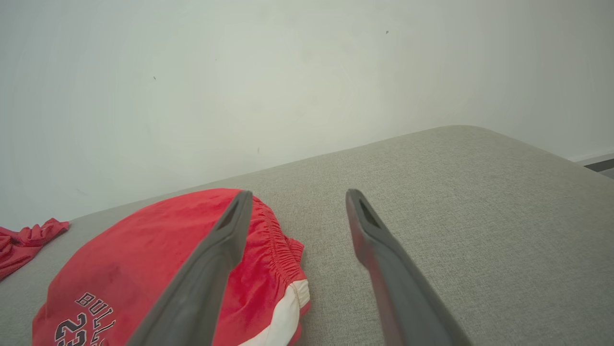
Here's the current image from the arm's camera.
### In this picture, how far from the camera is the point at (244, 94) in inches? A rough figure will do.
~24 inches

### In this picture, how far from the camera is the point at (538, 158) in inches? A rough figure will do.
~12 inches

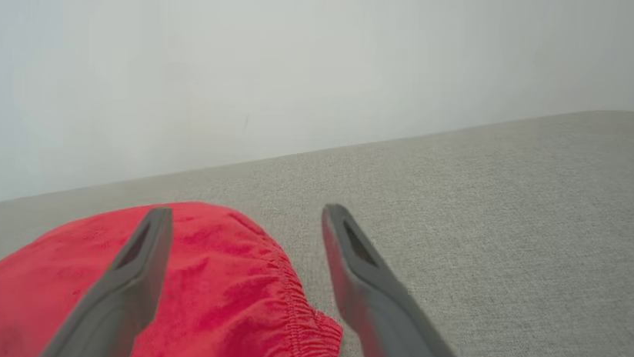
### In this picture, how far from the camera is the point at (568, 123) in inches? A rough figure will do.
~18 inches

### In this picture, how far from the camera is the point at (628, 125) in inches? A rough figure will do.
~17 inches

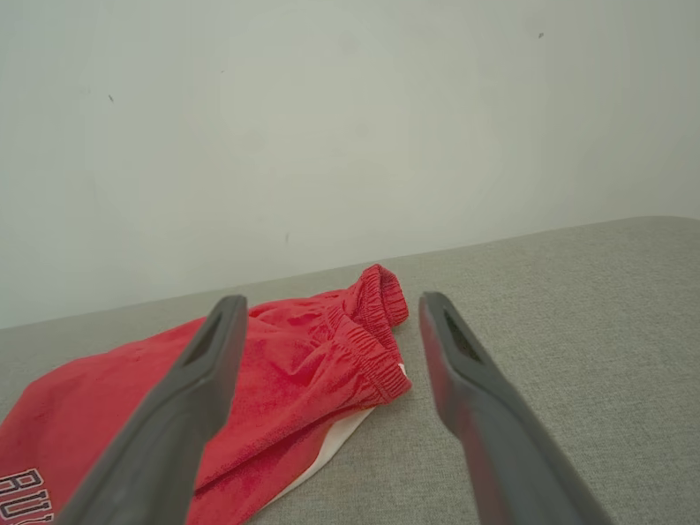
### In this picture, how far from the camera is the point at (564, 496) in inches? A rough figure will do.
~2 inches

### In this picture, how far from the camera is the point at (162, 133) in inches? A rough figure will do.
~25 inches

